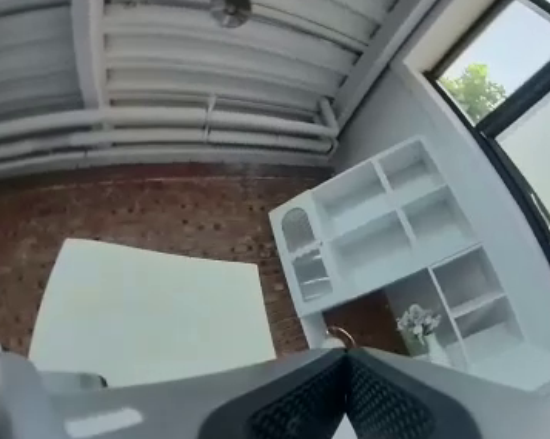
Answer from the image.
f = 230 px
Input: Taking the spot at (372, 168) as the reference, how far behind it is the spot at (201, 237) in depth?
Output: Looks like 30.1 centimeters.
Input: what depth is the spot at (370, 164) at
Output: It's roughly 115.5 centimeters from the lens.
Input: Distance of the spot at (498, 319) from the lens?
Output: Depth: 72.4 centimeters.
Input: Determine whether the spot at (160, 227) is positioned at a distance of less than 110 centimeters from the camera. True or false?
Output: False.
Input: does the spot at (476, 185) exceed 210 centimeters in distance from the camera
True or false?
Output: False.
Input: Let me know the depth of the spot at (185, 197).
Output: About 159.5 centimeters from the camera.
